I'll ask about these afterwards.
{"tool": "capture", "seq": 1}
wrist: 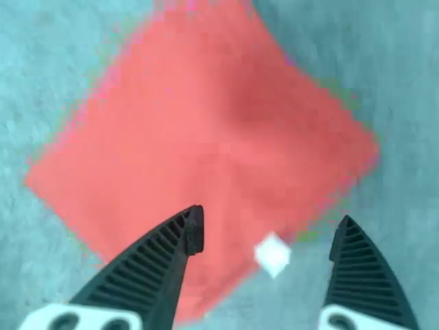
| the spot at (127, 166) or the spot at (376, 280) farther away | spot at (127, 166) |
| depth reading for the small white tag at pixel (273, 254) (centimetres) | 20.3 |
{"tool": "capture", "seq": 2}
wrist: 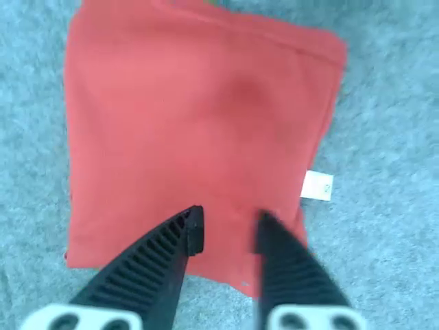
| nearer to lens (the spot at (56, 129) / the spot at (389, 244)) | spot at (56, 129) |
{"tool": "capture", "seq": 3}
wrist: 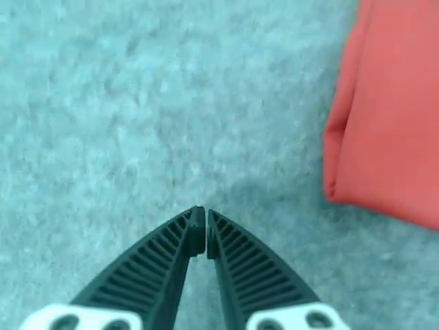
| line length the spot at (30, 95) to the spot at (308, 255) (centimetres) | 18.4 |
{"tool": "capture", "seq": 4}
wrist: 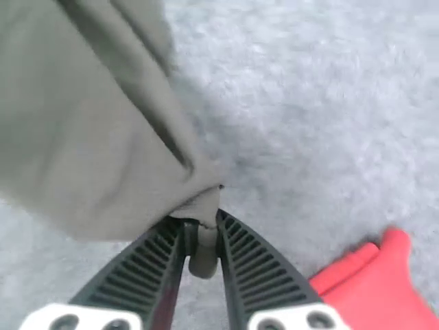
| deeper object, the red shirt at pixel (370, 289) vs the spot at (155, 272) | red shirt at pixel (370, 289) |
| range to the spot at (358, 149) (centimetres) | 28.9 |
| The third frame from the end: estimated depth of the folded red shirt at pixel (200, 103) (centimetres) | 17.9 |
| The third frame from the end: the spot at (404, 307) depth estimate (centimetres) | 24.7 |
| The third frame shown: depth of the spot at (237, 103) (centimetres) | 18.1 |
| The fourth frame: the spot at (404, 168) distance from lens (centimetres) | 31.1 |
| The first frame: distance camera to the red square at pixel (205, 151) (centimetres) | 19.8 |
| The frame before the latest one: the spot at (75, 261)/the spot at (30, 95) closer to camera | spot at (75, 261) |
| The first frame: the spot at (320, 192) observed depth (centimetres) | 19.3 |
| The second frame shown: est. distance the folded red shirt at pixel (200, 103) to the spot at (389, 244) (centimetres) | 17.4 |
